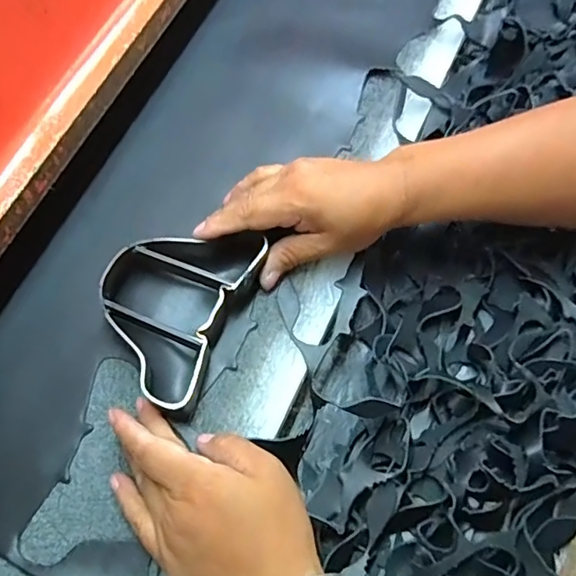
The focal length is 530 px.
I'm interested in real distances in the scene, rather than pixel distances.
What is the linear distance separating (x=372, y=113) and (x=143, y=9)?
8.18 inches

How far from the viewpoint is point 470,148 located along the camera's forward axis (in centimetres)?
37.5

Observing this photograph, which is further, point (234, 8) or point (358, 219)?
point (234, 8)

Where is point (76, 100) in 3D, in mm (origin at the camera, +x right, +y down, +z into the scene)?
(-156, -137, 380)

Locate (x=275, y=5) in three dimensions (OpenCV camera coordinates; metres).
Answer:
(-0.015, -0.274, 0.531)

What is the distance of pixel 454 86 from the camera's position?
49.7cm

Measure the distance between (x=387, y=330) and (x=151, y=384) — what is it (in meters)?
0.18

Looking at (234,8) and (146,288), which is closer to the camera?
(146,288)

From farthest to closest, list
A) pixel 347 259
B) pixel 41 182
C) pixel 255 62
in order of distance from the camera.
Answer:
pixel 255 62, pixel 347 259, pixel 41 182

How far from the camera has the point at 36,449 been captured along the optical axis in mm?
338

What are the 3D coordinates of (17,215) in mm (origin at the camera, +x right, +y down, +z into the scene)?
(-188, -50, 349)

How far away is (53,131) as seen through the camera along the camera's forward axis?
14.44 inches

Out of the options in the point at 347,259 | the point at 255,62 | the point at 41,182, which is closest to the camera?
the point at 41,182

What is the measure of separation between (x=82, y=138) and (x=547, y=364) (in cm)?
36.8

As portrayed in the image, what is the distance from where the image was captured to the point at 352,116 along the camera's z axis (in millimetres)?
474

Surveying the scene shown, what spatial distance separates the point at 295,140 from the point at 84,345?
0.796ft

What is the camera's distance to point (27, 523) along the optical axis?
1.029ft

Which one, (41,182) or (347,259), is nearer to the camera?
(41,182)

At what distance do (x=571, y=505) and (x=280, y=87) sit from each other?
1.274 ft

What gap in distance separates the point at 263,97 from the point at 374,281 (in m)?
0.19

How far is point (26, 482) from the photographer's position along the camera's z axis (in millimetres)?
326

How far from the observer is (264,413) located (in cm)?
35.7

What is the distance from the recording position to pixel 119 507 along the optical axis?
32.2 cm
